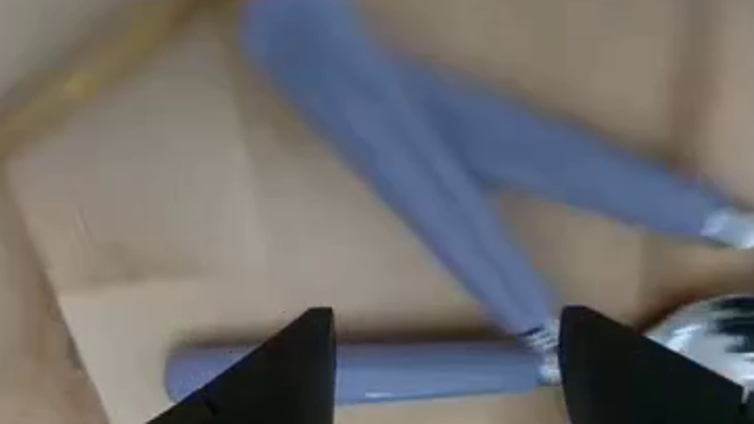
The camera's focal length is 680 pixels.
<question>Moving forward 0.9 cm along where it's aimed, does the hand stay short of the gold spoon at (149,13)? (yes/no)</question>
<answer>Yes</answer>
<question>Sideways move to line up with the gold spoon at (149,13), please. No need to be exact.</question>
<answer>Left: 5 cm</answer>
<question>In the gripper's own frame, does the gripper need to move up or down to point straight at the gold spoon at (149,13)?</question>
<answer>Up</answer>
